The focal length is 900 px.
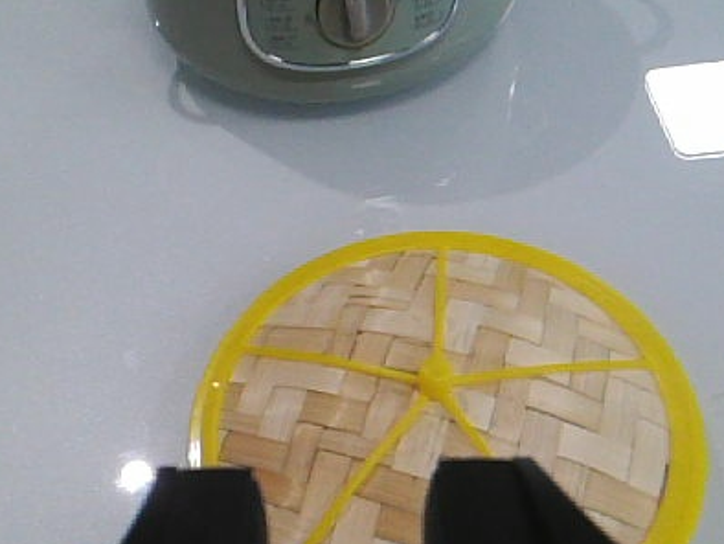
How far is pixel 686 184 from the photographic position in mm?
504

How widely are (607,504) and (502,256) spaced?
138 mm

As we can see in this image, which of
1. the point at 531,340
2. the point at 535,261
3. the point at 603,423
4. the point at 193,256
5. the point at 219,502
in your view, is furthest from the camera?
the point at 193,256

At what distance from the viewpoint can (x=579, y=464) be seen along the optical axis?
1.206 ft

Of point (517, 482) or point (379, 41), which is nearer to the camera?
point (517, 482)

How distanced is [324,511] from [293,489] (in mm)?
17

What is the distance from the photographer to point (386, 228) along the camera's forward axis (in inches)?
19.61

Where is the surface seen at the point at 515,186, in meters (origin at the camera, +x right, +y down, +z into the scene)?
(0.086, -0.048, 0.512)

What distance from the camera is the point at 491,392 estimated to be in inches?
15.18

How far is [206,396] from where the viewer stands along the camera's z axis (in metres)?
0.412

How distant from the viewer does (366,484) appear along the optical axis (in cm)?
36.7

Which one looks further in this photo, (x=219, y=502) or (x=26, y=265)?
(x=26, y=265)

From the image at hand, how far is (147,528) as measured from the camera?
0.302 feet

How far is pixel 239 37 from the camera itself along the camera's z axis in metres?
0.506

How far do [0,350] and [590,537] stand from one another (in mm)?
423

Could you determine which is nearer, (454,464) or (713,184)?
(454,464)

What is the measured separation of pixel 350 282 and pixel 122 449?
0.134m

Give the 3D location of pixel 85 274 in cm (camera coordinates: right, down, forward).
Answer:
(-15.1, 0.2, 48.9)

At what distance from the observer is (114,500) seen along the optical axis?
40.1 centimetres

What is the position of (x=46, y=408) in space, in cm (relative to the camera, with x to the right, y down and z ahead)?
(-15.3, 6.6, 43.4)

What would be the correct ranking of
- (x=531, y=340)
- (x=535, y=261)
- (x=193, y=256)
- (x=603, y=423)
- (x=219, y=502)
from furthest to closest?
(x=193, y=256)
(x=535, y=261)
(x=531, y=340)
(x=603, y=423)
(x=219, y=502)

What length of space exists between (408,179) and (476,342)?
0.147m

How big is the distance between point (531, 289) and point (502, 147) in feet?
0.422
